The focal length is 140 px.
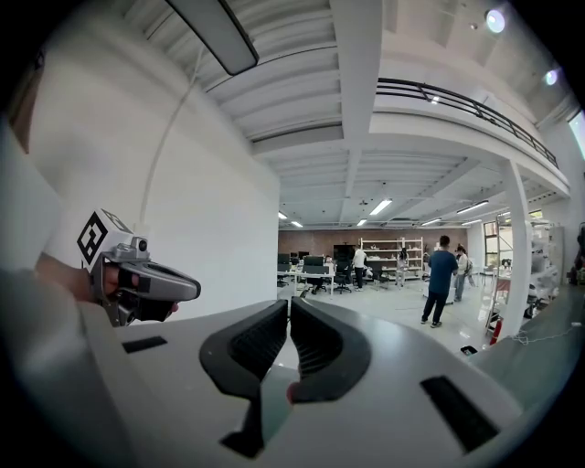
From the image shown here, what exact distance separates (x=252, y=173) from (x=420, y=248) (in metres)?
6.571

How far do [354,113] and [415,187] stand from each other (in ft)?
8.841

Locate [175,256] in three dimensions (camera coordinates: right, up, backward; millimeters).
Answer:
(-767, -162, -735)

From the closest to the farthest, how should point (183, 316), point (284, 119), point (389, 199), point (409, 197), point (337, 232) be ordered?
point (183, 316)
point (284, 119)
point (389, 199)
point (409, 197)
point (337, 232)

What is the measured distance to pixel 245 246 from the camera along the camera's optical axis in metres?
1.521

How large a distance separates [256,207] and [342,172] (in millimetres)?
1636

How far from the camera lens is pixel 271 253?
222.6 cm

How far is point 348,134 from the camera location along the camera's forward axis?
116.1 cm

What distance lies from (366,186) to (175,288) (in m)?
3.265

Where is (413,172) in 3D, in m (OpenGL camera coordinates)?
(2.207, 1.083, -1.928)

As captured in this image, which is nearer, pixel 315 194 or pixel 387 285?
pixel 315 194

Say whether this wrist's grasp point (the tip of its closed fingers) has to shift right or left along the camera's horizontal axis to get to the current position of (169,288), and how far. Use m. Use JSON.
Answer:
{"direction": "left", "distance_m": 0.144}

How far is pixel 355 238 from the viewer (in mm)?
4644

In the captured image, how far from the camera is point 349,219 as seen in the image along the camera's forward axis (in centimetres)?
438.1

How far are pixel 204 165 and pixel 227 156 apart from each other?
0.327 m

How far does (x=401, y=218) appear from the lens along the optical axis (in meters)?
4.372

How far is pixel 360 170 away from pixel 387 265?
437.4cm

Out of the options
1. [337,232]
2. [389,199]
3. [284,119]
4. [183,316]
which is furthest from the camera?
[337,232]

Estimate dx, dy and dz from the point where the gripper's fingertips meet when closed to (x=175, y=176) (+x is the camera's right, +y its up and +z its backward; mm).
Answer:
(-772, 416, -610)

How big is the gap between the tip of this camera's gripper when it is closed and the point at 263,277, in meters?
1.956

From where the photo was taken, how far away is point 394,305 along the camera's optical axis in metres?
2.967

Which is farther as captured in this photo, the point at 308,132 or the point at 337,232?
the point at 337,232

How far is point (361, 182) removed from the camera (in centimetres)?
255.2

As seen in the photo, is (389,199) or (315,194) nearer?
(389,199)

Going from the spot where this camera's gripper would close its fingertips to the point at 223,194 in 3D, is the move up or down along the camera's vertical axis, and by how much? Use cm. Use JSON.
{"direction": "up", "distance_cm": 40.1}

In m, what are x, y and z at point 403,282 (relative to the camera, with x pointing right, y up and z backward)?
(4.418, -2.050, -4.453)

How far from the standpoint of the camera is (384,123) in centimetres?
102.1
